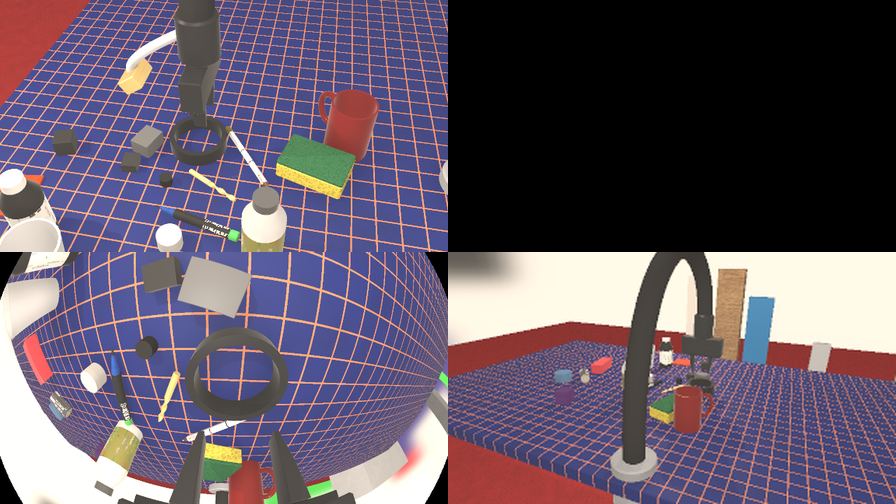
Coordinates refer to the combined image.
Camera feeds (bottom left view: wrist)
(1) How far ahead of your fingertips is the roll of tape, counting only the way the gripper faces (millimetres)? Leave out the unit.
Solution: 58
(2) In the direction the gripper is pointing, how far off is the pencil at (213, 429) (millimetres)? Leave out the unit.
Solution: 61
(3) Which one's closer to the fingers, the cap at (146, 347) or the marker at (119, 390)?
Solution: cap
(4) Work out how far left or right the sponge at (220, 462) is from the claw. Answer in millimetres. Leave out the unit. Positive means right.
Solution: -16
